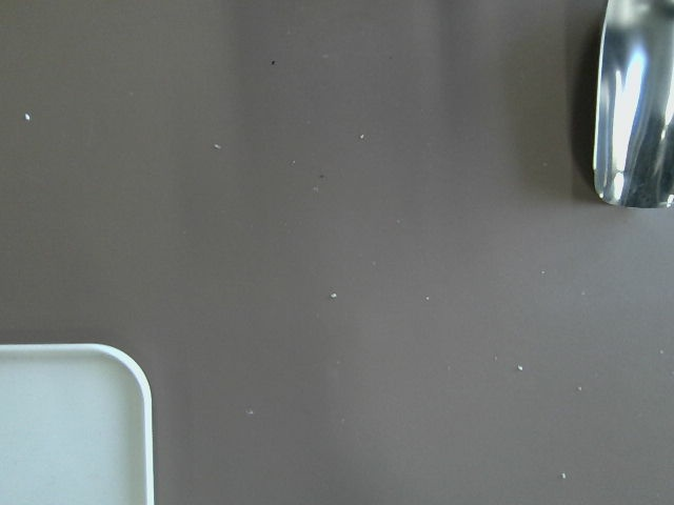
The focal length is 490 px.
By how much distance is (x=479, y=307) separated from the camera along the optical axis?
0.949ft

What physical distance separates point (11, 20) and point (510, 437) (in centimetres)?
38.8

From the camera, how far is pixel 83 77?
0.289 m

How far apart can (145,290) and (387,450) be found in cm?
17.2

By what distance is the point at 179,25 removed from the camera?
11.35 inches

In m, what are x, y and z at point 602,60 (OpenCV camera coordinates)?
(0.139, -0.101, 0.256)

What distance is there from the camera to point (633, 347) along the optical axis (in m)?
0.289

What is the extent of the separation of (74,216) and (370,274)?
0.179m

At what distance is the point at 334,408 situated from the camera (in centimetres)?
29.0

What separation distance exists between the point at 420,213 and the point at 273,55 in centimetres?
12.8

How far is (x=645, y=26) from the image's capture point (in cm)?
26.5

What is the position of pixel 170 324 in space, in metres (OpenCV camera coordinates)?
(-0.100, 0.044, 0.290)

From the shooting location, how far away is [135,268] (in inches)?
11.40

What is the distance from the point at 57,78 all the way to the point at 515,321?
30.8 centimetres

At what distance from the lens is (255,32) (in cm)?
28.8

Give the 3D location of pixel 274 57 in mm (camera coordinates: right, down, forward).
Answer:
(-38, -115, 288)

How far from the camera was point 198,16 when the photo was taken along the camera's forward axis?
11.35 inches

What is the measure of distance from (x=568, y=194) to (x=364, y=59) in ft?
0.474
